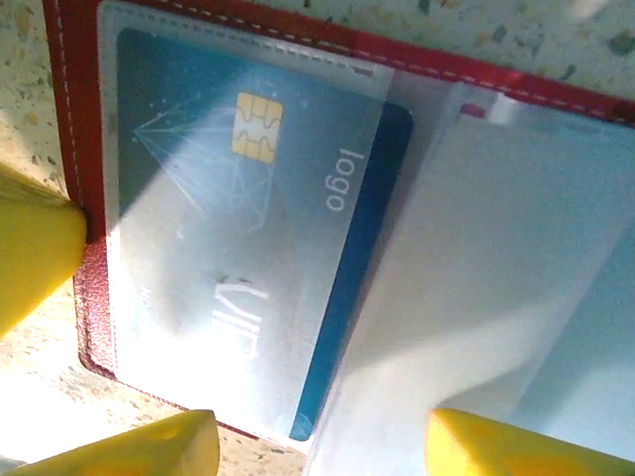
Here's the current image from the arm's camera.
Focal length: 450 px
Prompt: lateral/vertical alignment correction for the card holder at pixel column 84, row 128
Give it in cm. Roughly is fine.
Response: 5 cm left and 6 cm up, then it's aligned.

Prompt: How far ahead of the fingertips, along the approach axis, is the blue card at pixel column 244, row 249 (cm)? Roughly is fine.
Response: 2 cm or so.

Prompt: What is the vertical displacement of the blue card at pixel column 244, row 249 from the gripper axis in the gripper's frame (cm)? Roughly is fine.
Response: Move 3 cm up.

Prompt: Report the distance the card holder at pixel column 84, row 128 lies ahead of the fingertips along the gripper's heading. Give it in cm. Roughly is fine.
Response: 3 cm from the fingertips.

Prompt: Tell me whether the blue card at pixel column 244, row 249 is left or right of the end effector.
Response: Hmm, left.

